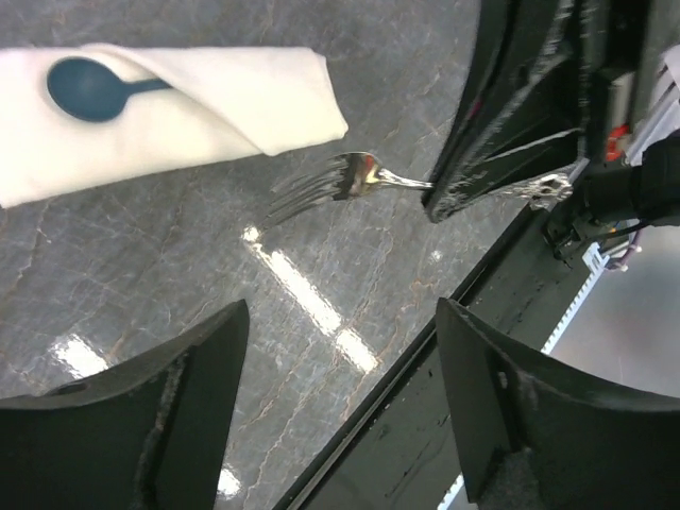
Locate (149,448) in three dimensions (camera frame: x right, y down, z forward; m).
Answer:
(-0.035, 0.034, 0.073)

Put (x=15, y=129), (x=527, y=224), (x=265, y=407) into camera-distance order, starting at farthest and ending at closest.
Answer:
(x=527, y=224)
(x=265, y=407)
(x=15, y=129)

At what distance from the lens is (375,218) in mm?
395

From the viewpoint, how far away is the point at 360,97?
1.296 feet

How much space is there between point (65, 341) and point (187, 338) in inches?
9.20

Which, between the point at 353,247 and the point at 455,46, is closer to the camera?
the point at 353,247

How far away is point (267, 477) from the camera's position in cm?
33.7

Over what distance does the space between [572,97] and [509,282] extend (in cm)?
31.3

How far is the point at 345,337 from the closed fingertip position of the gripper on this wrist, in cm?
23.2

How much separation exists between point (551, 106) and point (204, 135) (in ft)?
0.755

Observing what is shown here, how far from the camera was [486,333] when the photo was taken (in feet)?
0.364

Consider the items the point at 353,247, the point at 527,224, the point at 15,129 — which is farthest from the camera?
the point at 527,224

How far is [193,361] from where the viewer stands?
0.305 ft

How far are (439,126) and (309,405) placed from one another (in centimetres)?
30.4

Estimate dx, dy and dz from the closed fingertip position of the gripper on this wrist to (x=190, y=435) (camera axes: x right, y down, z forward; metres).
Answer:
(-0.033, 0.021, -0.057)

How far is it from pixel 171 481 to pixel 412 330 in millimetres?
342

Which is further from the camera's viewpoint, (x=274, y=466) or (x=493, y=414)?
(x=274, y=466)

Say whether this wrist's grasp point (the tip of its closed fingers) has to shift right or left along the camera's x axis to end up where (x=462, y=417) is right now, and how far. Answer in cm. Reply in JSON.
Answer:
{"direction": "right", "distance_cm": 3.4}

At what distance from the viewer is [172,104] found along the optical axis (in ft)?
0.963

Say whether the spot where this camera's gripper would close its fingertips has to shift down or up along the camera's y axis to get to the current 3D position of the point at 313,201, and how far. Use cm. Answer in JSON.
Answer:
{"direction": "up", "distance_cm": 4.4}

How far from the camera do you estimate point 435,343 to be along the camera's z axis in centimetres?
42.0

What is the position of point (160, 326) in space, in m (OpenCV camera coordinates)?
(-0.137, 0.052, 0.308)

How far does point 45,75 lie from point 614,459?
331mm

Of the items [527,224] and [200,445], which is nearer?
[200,445]

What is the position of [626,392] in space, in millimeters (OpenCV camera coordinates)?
(51, 25, 74)

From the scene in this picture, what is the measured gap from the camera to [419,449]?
40.1cm

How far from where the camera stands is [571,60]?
16.9 cm
